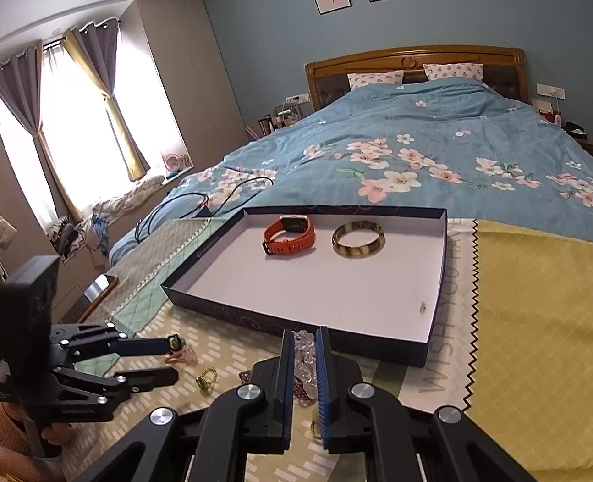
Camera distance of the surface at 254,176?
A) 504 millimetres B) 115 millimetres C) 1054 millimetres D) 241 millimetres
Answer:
C
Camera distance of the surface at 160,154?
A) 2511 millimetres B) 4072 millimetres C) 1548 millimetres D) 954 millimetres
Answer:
A
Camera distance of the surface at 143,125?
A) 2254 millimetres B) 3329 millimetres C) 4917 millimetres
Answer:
A
